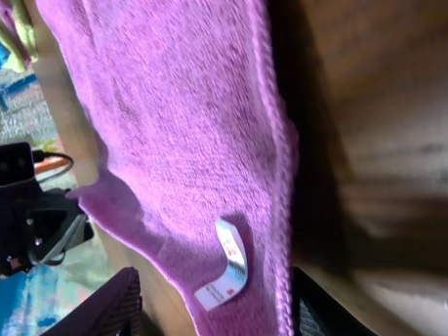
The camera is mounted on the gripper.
Operator: By how much, and which way, is the white tag at [222, 289] off to the side of the gripper?
Robot: Close to 6 millimeters right.
Operator: How far must the jaws travel forward to reach the level of the white tag at [222, 289]?
Robot: I'd say 23 millimeters.
